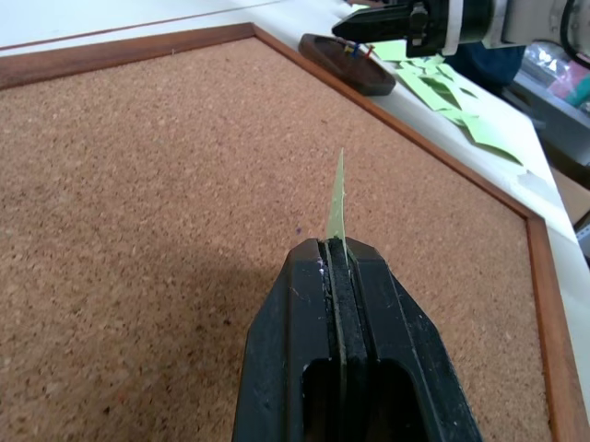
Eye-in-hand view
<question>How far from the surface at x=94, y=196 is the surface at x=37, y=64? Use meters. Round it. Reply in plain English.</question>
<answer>A straight line from the surface at x=37, y=64 to the surface at x=94, y=196 would be 0.08 m long.</answer>
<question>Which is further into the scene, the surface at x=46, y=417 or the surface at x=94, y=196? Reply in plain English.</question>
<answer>Comparing the surface at x=46, y=417 with the surface at x=94, y=196, the object at greater depth is the surface at x=94, y=196.</answer>
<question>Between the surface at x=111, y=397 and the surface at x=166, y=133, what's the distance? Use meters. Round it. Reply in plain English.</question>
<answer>The distance from the surface at x=111, y=397 to the surface at x=166, y=133 is 0.12 m.</answer>
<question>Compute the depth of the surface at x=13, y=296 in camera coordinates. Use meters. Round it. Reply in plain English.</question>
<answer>The distance from the camera to the surface at x=13, y=296 is 0.10 m.</answer>
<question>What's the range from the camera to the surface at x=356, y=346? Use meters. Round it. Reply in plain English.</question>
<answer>The z-distance from the camera to the surface at x=356, y=346 is 0.06 m.</answer>
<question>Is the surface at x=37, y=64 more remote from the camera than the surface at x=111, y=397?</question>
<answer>yes</answer>
